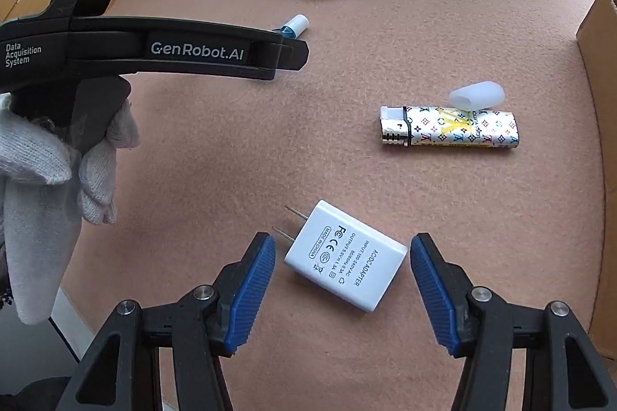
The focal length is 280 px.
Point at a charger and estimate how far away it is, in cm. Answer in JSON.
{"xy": [345, 255], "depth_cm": 11.8}
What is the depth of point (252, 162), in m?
0.165
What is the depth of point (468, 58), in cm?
17.1
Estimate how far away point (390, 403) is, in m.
0.108
